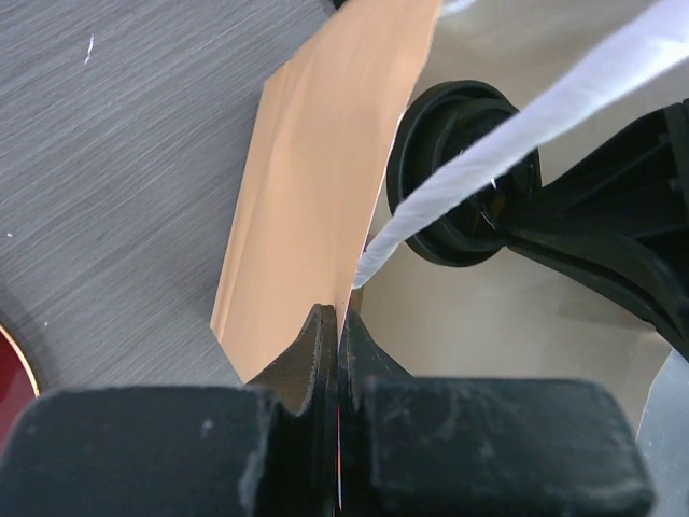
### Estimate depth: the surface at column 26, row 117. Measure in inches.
~12.7 inches

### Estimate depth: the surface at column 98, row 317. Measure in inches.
~13.2 inches

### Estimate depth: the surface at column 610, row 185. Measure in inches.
~6.1 inches

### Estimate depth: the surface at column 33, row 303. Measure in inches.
~12.7 inches

